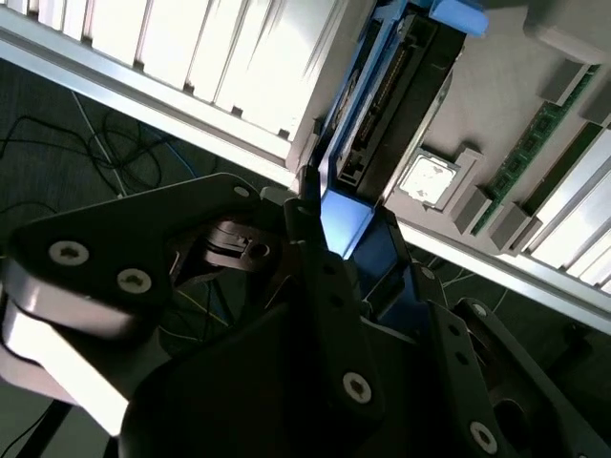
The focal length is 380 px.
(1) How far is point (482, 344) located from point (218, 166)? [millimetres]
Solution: Going straight from point (482, 344) to point (218, 166) covers 1161 millimetres.
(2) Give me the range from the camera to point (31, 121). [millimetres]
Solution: Looking through the camera, point (31, 121) is about 1158 millimetres away.
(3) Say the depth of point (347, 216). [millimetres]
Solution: The depth of point (347, 216) is 150 millimetres.
